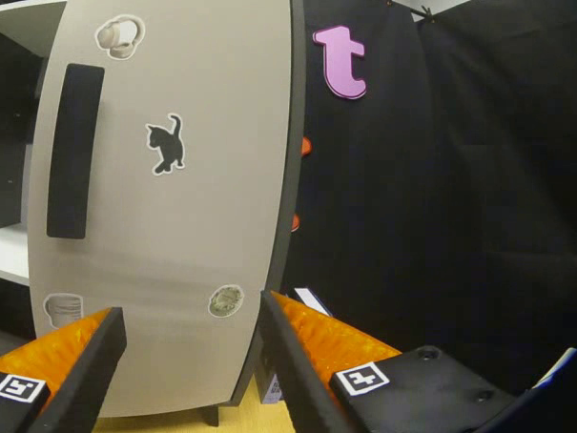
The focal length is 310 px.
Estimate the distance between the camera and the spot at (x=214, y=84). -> 30.5 cm
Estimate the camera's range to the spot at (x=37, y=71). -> 44.2 cm
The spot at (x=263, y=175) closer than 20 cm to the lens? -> no
